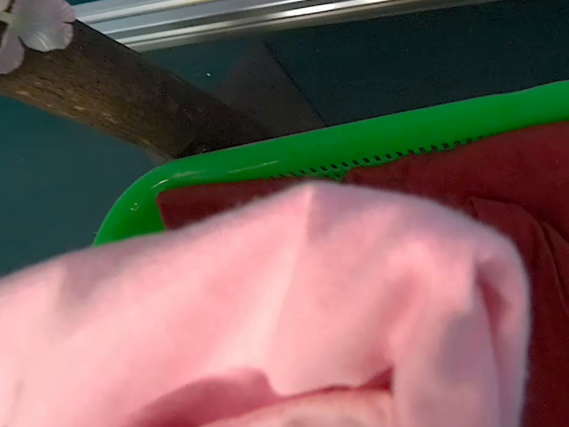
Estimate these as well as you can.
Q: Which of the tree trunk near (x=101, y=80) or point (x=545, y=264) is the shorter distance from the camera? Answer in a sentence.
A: I'd say point (x=545, y=264).
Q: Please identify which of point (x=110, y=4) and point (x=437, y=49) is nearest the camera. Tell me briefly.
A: point (x=437, y=49)
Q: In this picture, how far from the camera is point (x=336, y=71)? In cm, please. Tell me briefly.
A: Roughly 43 cm.
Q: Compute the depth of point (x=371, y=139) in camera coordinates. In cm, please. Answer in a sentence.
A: I'd say 29 cm.
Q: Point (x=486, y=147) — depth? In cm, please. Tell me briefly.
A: About 26 cm.
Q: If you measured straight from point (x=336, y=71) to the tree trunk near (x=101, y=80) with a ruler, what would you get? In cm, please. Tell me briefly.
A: ~19 cm
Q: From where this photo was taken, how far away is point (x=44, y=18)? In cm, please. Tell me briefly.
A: 24 cm from the camera.
